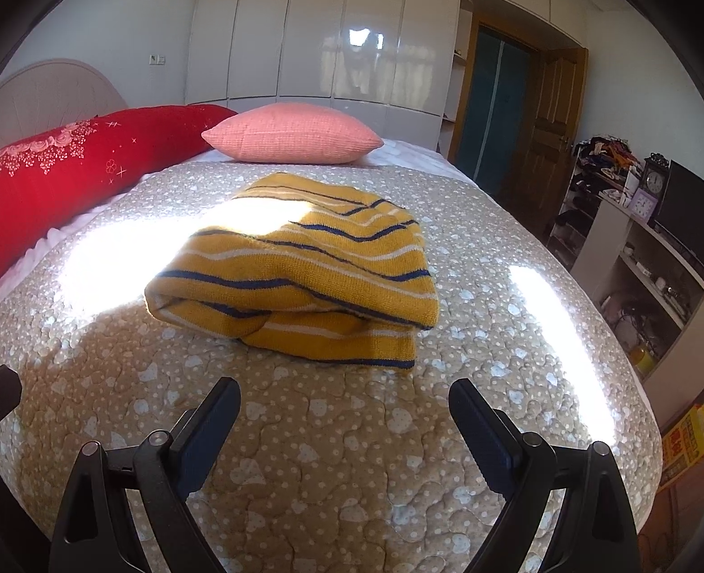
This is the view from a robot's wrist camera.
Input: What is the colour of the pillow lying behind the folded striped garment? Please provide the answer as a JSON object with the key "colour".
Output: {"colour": "pink"}
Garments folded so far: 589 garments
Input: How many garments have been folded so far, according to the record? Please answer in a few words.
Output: 589 garments
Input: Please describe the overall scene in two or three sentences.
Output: The photograph shows a bedroom in which a folded, striped knitted garment rests on a bed with a quilted, patterned cover. Pillows lie towards the far side of the bed, and bright patches of sunlight fall across the cover. Pale glossy cabinets, a wooden door and a cluttered shelving unit are visible in the background.
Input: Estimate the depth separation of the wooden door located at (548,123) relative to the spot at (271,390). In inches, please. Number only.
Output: 66.2
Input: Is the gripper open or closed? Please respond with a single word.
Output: Open
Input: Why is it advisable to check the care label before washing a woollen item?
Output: The label indicates how to wash the item without shrinking or damaging it.
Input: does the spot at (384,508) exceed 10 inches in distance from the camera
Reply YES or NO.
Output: NO
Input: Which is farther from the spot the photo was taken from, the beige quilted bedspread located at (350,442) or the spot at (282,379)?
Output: spot at (282,379)
